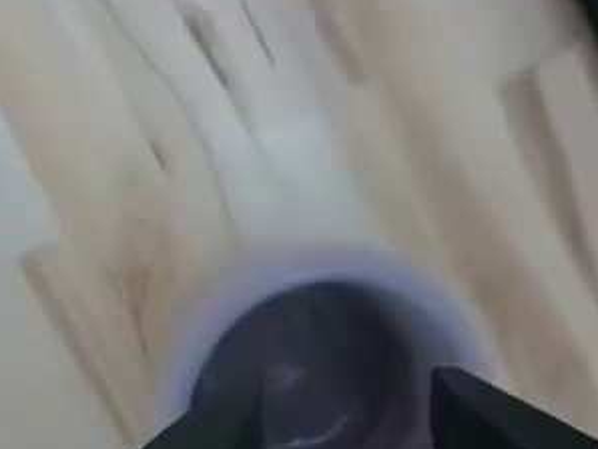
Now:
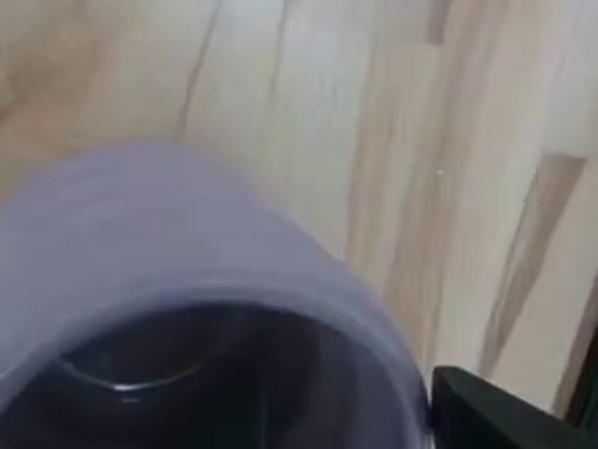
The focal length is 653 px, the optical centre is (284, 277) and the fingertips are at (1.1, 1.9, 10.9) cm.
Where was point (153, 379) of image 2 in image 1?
[313, 435]
